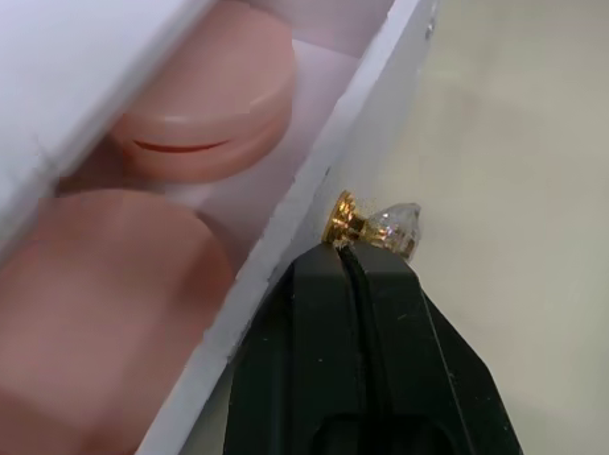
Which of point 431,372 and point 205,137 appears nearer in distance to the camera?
point 431,372

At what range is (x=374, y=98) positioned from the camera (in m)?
0.098

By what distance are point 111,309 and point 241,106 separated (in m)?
0.055

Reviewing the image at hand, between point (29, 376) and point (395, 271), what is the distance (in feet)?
0.236

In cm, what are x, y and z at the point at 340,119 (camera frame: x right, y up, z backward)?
(0.6, 1.9, -9.1)

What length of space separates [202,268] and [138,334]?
0.056 ft

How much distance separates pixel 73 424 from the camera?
0.283 feet

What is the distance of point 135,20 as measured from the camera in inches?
4.01

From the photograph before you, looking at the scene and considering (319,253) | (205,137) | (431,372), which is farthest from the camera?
(205,137)

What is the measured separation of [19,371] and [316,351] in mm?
67

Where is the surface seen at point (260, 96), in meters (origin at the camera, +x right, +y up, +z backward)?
(-0.010, 0.031, -0.124)

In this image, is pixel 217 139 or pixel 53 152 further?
pixel 217 139

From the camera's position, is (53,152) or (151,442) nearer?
(151,442)

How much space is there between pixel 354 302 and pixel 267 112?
0.223 feet

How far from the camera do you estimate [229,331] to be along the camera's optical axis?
0.231 feet

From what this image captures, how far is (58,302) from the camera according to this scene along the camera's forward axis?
0.102 meters

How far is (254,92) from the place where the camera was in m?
0.125

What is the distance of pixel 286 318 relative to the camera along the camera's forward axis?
0.070 m

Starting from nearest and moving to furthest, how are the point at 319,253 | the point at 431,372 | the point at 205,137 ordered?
the point at 431,372 < the point at 319,253 < the point at 205,137

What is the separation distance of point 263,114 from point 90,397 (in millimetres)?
72

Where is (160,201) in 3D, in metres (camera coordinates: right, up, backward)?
(-0.030, 0.006, -0.108)

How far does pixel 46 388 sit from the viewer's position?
0.096m

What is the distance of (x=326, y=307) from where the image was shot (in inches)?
2.67
